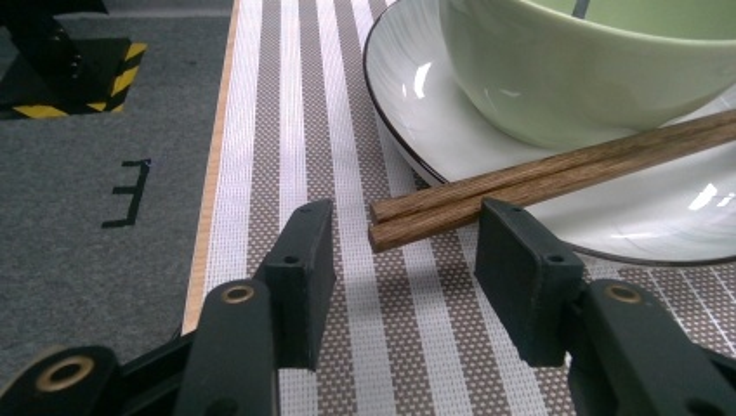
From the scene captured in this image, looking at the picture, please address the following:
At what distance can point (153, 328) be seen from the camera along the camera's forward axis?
0.716m

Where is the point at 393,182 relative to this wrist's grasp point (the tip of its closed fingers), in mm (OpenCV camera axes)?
(1, -18, 45)

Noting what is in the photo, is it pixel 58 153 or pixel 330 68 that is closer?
pixel 330 68

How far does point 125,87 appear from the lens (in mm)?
1099

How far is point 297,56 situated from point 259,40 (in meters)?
0.027

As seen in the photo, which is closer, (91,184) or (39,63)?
(91,184)

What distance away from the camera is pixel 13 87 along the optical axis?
104.9 cm

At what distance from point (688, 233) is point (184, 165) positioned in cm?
100.4

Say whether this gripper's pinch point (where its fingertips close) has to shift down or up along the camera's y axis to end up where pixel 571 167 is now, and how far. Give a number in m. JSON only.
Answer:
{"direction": "up", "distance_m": 0.019}

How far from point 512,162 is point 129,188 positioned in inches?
38.45

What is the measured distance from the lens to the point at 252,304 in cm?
6.2

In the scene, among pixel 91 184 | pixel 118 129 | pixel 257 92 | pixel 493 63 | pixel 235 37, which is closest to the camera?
pixel 493 63

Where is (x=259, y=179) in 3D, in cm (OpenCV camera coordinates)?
(-4.5, -1.2, 15.7)

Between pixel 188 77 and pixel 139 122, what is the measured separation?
21.5 centimetres

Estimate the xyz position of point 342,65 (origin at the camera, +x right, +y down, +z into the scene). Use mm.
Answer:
(-14, -78, 204)

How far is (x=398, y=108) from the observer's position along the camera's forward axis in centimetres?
16.5

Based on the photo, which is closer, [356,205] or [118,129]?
[356,205]

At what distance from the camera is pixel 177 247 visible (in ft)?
2.684

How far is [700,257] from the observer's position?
11.0 cm

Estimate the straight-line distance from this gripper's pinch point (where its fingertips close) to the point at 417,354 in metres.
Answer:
0.040

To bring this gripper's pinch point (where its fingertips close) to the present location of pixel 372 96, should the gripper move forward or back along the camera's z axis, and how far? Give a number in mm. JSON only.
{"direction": "forward", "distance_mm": 26}

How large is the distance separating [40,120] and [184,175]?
466 mm

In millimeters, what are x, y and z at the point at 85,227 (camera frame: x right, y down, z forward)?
(-630, 45, 831)

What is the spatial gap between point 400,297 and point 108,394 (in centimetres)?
9.3

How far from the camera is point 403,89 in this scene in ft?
0.580

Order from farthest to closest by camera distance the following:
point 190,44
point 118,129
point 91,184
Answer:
1. point 190,44
2. point 118,129
3. point 91,184

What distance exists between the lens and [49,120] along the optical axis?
1.009m
